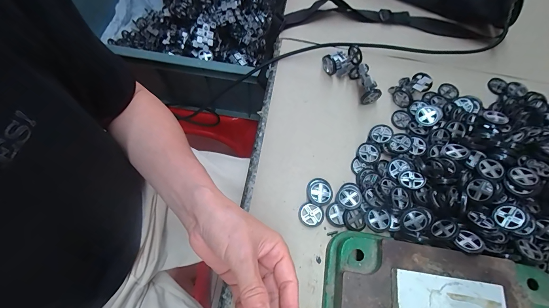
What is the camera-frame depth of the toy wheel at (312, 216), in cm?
31.0
